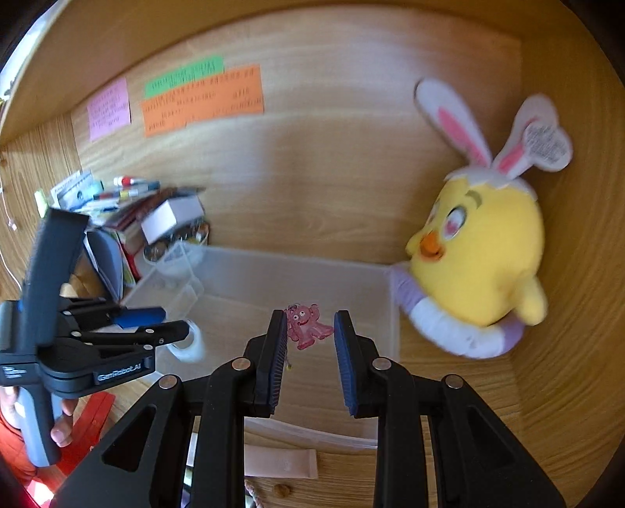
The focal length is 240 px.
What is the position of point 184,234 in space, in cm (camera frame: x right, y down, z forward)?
(-17.8, -3.6, 31.5)

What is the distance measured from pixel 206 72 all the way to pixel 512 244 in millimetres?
370

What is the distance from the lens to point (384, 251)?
0.328 m

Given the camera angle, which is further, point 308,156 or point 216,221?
point 216,221

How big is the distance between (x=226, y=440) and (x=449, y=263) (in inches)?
7.52

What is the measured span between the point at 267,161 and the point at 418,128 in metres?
0.188

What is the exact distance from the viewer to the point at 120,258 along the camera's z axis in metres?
0.288

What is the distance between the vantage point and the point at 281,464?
5.27 inches

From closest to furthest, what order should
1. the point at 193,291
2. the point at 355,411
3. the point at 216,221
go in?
the point at 355,411 < the point at 193,291 < the point at 216,221

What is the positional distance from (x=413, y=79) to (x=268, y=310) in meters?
0.316

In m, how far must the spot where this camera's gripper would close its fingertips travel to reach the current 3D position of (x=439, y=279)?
0.120

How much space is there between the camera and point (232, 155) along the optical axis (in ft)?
0.945

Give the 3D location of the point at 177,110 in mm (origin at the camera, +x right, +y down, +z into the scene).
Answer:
(-183, -209, 253)

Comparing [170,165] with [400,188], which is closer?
[400,188]

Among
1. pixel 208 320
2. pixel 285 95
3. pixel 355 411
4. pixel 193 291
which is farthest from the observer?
pixel 193 291

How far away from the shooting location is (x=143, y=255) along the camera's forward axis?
0.313 meters

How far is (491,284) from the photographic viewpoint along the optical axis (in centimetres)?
14.5

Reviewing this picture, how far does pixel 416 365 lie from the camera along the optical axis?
210 mm

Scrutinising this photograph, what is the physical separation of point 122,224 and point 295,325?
0.298 metres

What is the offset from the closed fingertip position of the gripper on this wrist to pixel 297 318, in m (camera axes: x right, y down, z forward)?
(-0.007, -0.004, 0.001)

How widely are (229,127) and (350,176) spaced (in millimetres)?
168

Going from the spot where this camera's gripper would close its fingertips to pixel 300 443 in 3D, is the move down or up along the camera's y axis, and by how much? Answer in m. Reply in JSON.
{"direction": "down", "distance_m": 0.118}

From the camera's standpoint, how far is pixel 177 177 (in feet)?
1.055

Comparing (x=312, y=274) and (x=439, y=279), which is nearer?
(x=439, y=279)

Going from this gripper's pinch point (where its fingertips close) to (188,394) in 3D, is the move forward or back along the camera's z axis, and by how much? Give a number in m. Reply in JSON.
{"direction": "back", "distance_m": 0.068}

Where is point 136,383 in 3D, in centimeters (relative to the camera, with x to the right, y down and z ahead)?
(-19.2, 13.9, 19.3)

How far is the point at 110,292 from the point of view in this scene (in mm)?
279
